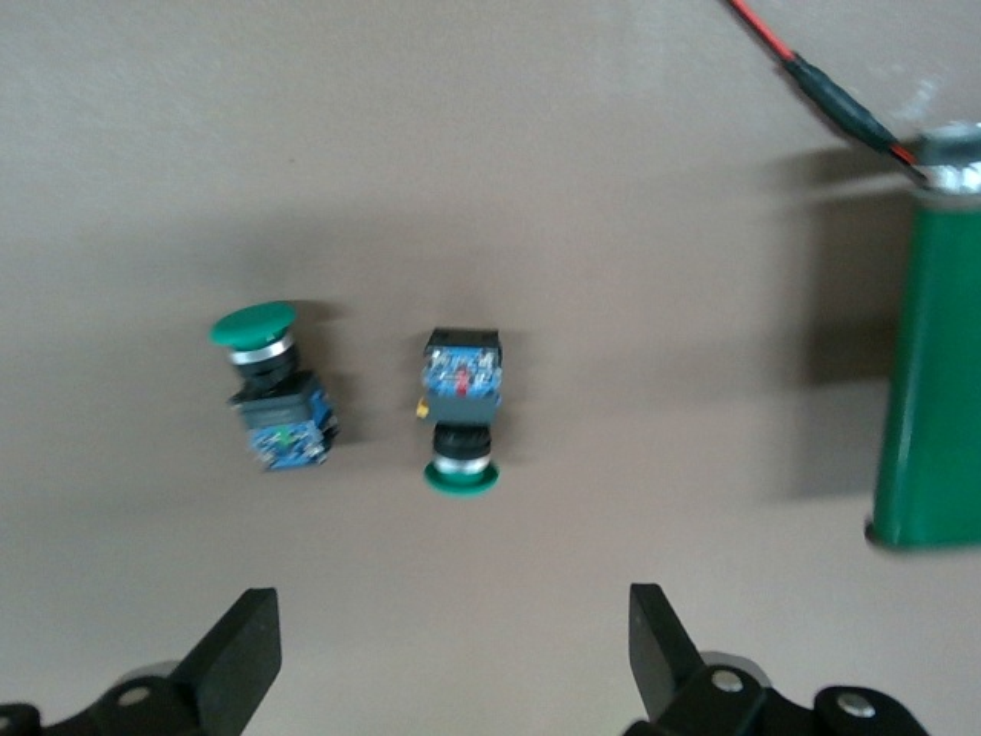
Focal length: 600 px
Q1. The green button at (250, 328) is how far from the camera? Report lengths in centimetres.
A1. 26.4 centimetres

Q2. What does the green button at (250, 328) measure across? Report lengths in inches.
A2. 1.5 inches

